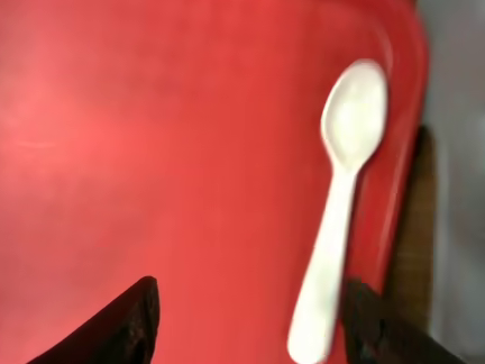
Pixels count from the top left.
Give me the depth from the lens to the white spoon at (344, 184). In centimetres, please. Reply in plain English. 18.9 cm from the camera.
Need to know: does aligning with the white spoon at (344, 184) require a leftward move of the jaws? no
